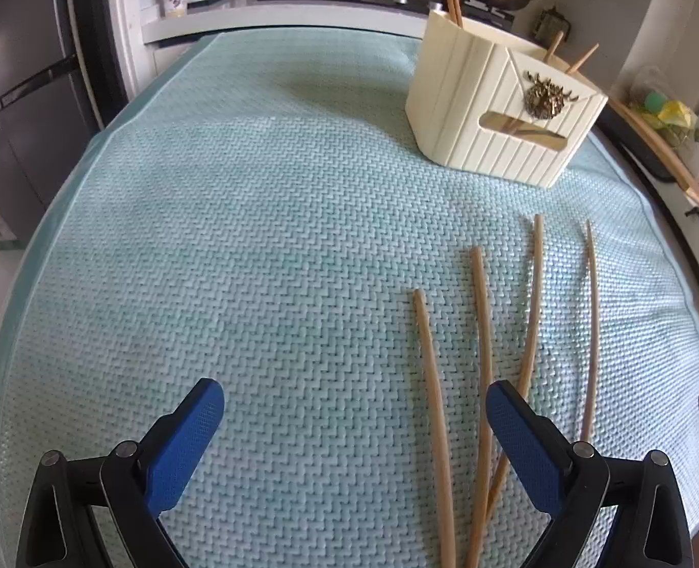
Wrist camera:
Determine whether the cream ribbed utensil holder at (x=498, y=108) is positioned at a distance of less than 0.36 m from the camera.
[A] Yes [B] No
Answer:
A
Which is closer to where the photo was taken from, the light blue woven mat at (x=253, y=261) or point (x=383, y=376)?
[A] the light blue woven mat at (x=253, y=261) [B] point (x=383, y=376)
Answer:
B
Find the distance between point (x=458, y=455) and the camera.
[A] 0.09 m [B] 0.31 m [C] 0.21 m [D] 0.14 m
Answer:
D
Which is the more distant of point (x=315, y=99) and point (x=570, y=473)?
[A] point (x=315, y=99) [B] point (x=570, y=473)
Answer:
A
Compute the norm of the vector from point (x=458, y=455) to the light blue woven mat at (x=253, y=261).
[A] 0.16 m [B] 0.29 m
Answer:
A
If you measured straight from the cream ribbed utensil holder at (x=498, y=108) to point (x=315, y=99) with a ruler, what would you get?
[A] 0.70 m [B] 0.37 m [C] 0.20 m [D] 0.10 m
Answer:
C
